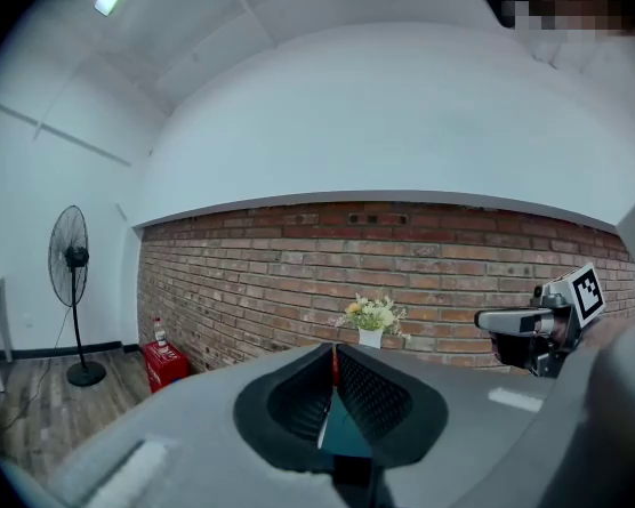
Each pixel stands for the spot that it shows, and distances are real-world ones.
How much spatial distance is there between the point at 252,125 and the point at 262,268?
79.0 centimetres

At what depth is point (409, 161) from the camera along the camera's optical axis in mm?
494

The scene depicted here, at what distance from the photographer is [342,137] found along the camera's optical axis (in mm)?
597

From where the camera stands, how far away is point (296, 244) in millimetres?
759

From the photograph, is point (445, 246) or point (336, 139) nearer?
point (445, 246)

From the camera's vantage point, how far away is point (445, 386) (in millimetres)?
43

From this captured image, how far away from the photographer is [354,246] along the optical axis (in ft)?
2.188

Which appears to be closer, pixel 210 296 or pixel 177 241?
pixel 210 296

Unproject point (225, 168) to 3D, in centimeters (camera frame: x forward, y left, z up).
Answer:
(81.6, 49.1, 45.5)

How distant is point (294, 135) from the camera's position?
68.3cm

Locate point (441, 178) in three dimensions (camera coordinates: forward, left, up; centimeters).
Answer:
(45.0, -39.1, 24.6)

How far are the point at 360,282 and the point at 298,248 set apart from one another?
0.303m

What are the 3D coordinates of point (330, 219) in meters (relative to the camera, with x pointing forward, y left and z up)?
(0.719, -0.055, 0.146)

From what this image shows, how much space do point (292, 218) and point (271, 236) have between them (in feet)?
0.453

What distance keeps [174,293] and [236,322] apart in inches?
28.10

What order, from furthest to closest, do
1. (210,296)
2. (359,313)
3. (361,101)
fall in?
1. (210,296)
2. (361,101)
3. (359,313)

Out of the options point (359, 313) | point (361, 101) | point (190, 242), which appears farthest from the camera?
point (190, 242)

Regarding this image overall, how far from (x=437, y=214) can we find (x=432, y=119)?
1.228ft

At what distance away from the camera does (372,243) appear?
0.642 m

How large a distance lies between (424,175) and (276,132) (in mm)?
675

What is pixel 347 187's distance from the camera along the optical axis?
558 mm

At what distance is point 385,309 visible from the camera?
1.581 feet

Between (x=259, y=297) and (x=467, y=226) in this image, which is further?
(x=259, y=297)
